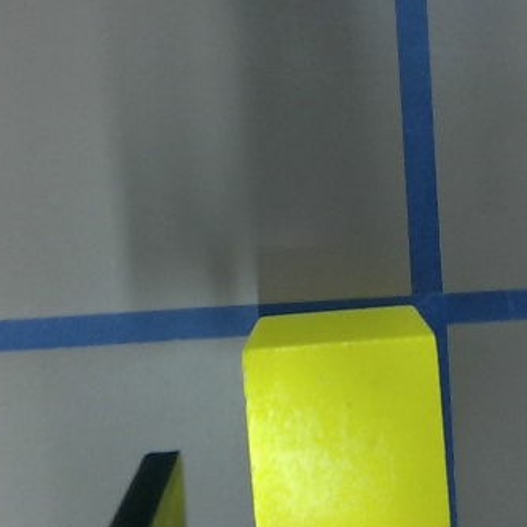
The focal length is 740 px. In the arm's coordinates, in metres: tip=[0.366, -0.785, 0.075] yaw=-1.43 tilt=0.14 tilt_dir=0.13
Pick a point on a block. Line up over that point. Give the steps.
Block: at (343, 384)
Where the gripper would land: (371, 439)
Error right in the image ≈ -0.007 m
Error up in the image ≈ 0.014 m
Image right, in the arm's axes = (cos(yaw), sin(yaw)) = (cos(-1.43), sin(-1.43)) = (0.140, -0.990)
Image up, in the arm's axes = (-sin(yaw), cos(yaw)) = (0.990, 0.140)
Move = error right * image right + error up * image up = -0.007 * (0.140, -0.990) + 0.014 * (0.990, 0.140) = (0.013, 0.009) m
Target = tip + move = (0.366, -0.785) + (0.013, 0.009) = (0.379, -0.776) m
Length of the move = sqrt(0.013^2 + 0.009^2) = 0.016 m
Lined up to begin with (within 0.02 m)? 0.016 < 0.02, so yes
